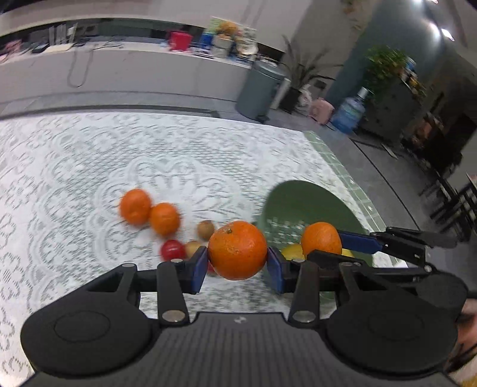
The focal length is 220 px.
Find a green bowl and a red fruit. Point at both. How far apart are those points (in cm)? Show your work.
Green bowl: pixel (310, 199), depth ≈ 36.0 cm
Red fruit: pixel (172, 249), depth ≈ 25.3 cm
Offset across the image ≈ 20.7 cm
Depth offset = 36.0 − 25.3 = 10.7 cm
Straight-line distance = √(offset across the image² + depth offset²) = √(20.7² + 10.7²) = 23.3 cm
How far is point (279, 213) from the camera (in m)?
0.367
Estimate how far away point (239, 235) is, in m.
0.147
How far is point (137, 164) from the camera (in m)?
0.346
